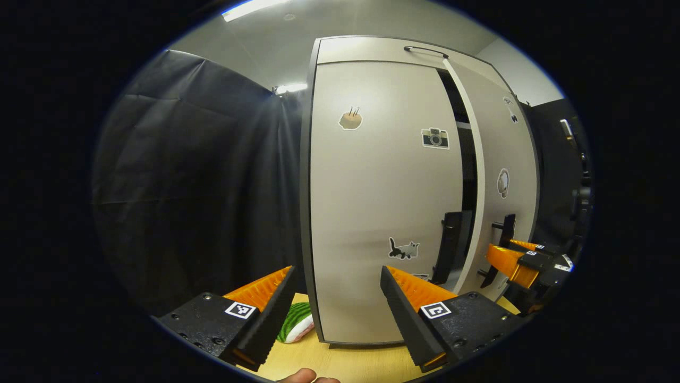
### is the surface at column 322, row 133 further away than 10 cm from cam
yep

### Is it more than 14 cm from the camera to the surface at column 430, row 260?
yep

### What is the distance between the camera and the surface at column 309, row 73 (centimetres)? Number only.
24.9

